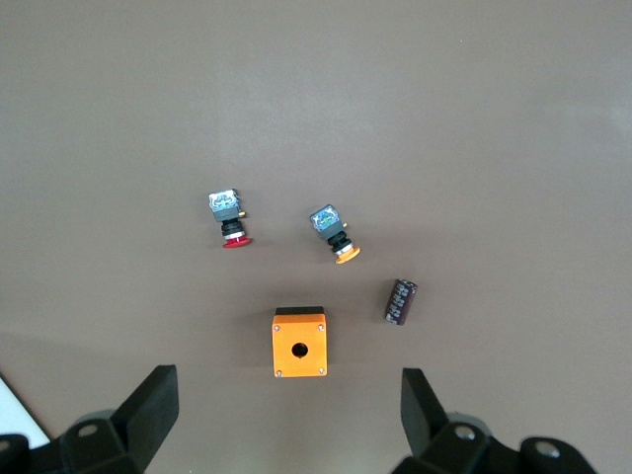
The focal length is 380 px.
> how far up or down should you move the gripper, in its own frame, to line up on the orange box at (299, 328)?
down by 10.0 centimetres
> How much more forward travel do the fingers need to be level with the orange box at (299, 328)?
approximately 33.9 centimetres
